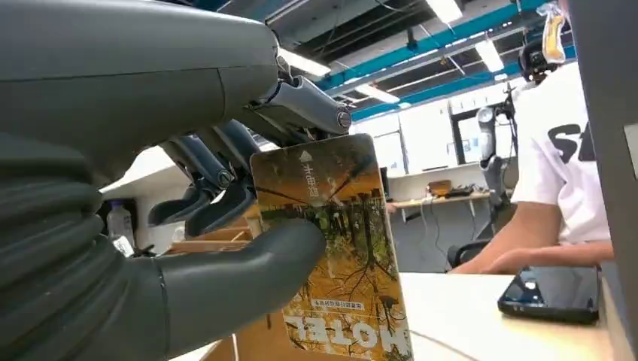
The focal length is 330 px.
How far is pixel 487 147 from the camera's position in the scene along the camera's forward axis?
1.790m

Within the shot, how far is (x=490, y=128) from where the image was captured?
5.867 ft
